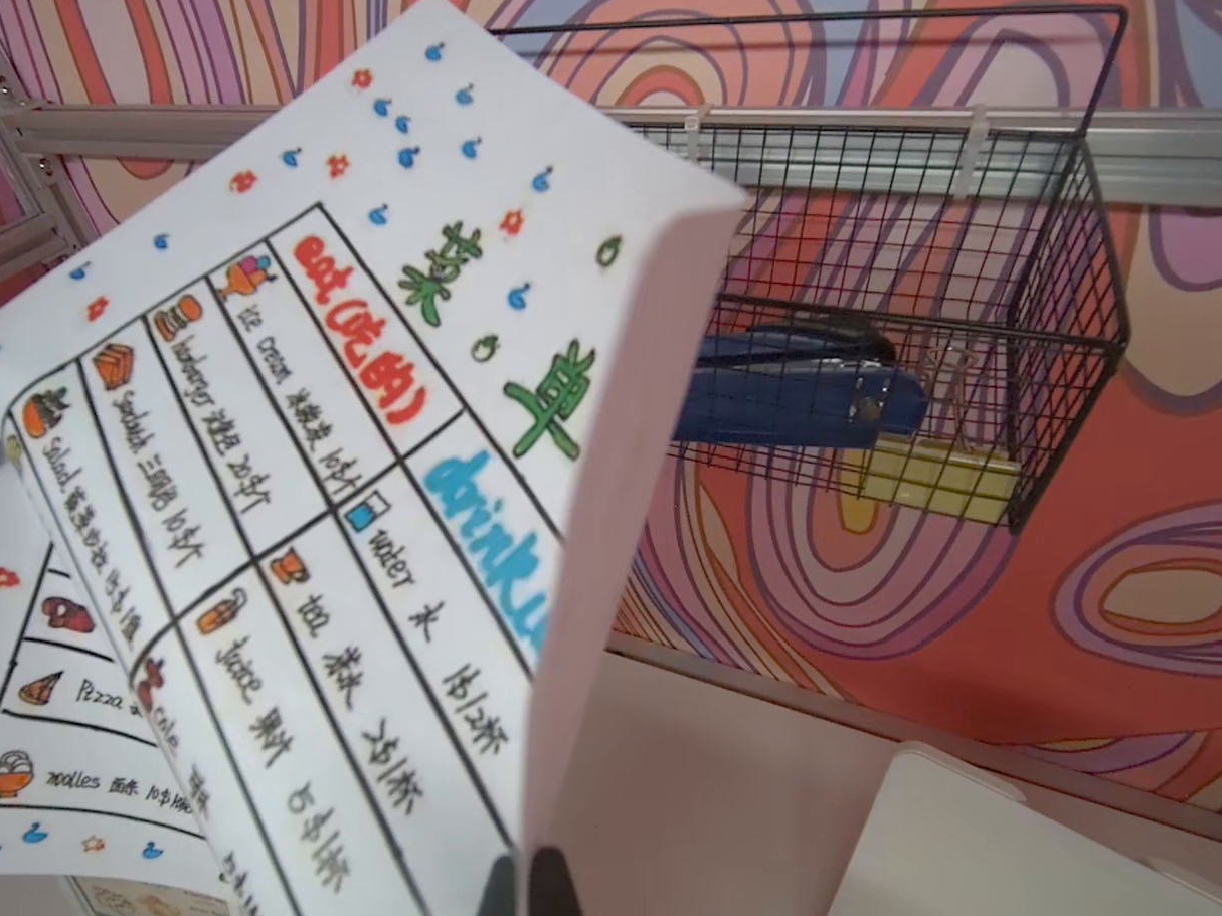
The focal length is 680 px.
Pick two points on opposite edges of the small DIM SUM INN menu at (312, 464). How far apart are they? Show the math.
Physical size ≈ 25.0 cm
Edge pixels: (105, 874), (518, 58)
Size in pixels = √((518 - 105)² + (874 - 58)²) = 915 px
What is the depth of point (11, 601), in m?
0.194
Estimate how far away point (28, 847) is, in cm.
20.2
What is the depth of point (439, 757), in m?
0.115
